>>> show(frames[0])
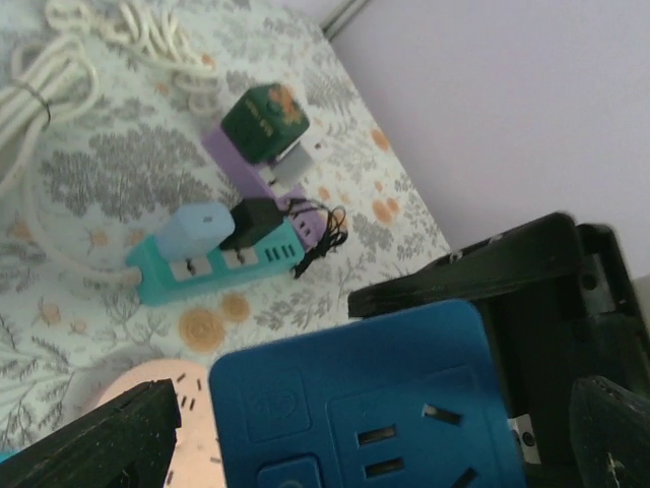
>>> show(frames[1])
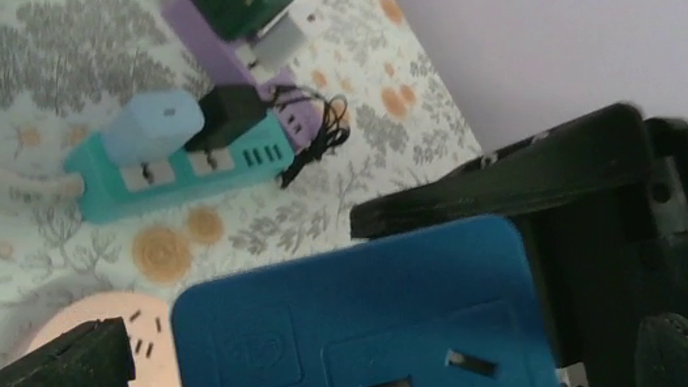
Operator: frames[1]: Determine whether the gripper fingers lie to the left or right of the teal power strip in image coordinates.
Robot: right
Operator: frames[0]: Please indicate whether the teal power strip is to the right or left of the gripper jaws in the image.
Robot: left
